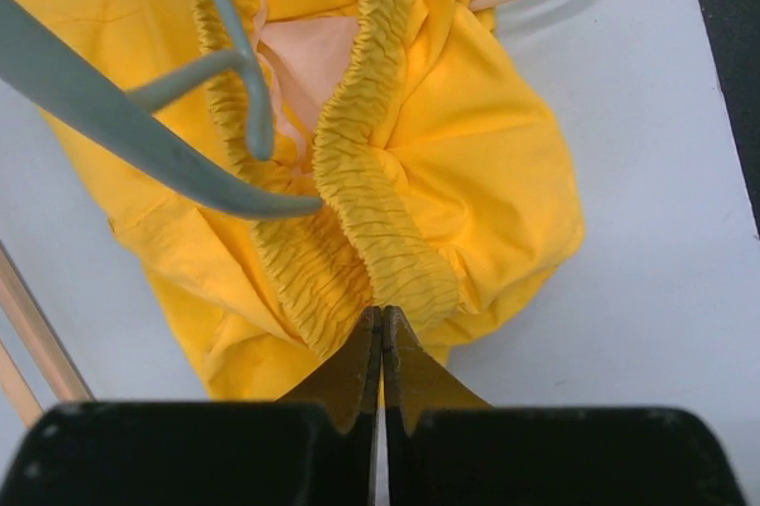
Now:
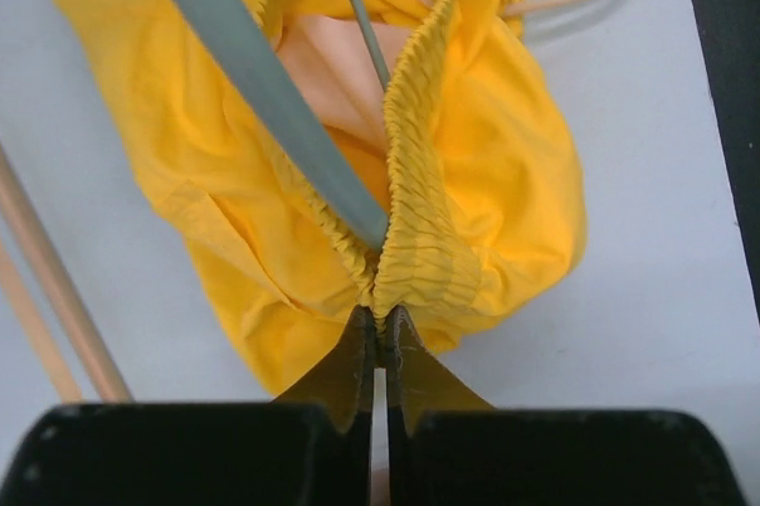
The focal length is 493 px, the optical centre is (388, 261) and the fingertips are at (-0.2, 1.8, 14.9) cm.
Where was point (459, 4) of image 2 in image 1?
out of view
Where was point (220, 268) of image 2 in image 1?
[187, 302]
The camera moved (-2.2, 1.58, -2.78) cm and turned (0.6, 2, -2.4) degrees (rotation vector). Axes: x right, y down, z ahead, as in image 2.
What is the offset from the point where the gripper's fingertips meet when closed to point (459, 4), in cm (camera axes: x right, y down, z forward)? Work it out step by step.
In image 1: out of view, so can't triangulate
Estimated depth ≈ 19.7 cm
Right of the camera = (x − centre x) × depth ÷ focal length = (459 − 388) × 19.7 ÷ 493 = 2.8 cm
Down from the camera = (y − centre y) × depth ÷ focal length = (4 − 261) × 19.7 ÷ 493 = -10.3 cm
From the fingertips = (right, down, depth) − fingertips = (2.8, -10.3, 19.7) − (-0.2, 1.8, 14.9) = (3.0, -12.1, 4.8) cm
Between the fingers? no
